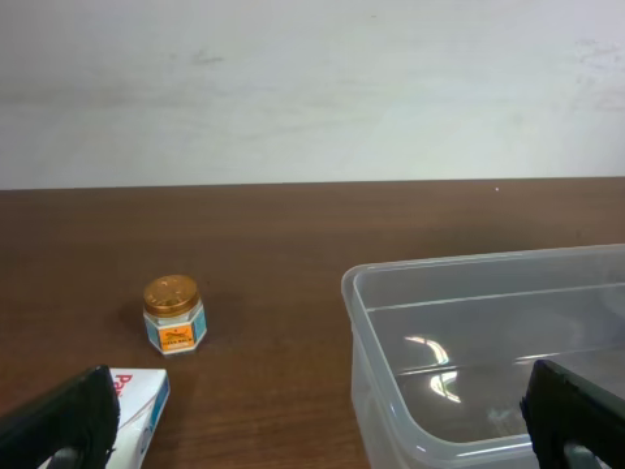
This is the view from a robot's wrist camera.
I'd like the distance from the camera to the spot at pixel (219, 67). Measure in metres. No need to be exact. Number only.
0.54
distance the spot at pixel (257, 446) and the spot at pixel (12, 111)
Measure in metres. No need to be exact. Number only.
0.52
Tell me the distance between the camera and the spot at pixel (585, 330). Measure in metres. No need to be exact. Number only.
0.32
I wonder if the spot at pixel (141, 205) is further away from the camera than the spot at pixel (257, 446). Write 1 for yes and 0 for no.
1
